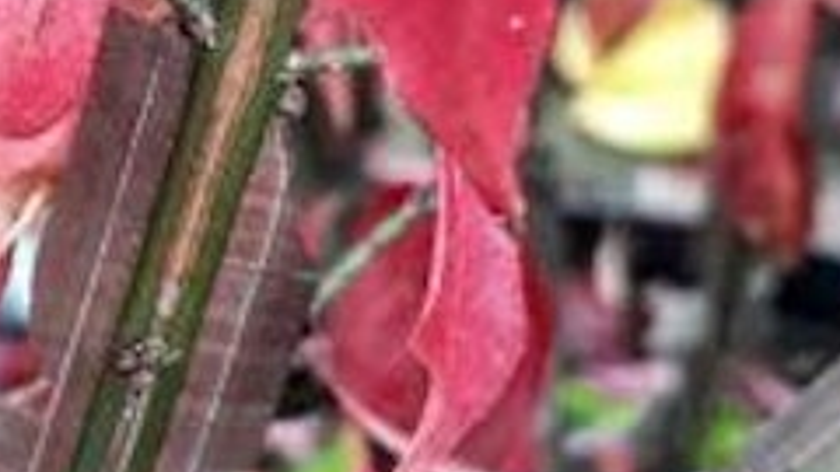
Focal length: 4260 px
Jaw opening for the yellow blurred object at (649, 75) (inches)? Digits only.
1.2
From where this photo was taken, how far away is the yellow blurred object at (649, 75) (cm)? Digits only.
68.5
